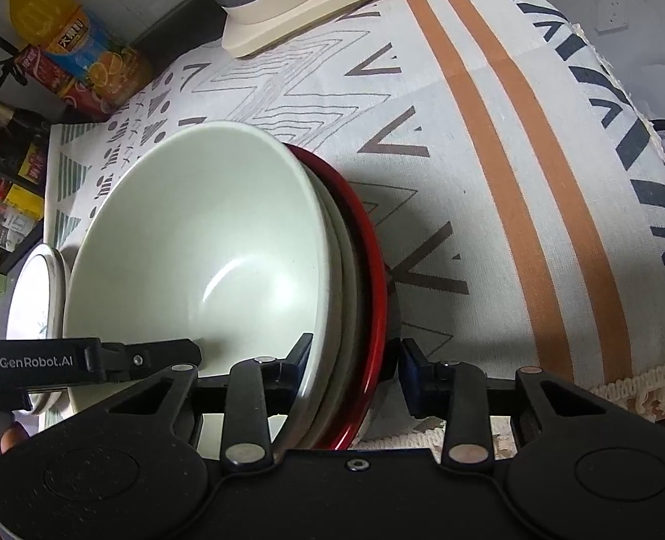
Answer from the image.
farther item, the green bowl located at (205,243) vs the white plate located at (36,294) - The white plate.
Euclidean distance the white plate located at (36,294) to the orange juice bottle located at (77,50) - 30.1 cm.
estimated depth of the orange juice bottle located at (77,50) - 33.8 cm.
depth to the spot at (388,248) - 20.8 cm.
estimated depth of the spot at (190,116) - 34.5 cm.
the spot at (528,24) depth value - 20.1 cm.
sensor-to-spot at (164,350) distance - 16.2 cm.
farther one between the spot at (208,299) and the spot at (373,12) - The spot at (373,12).
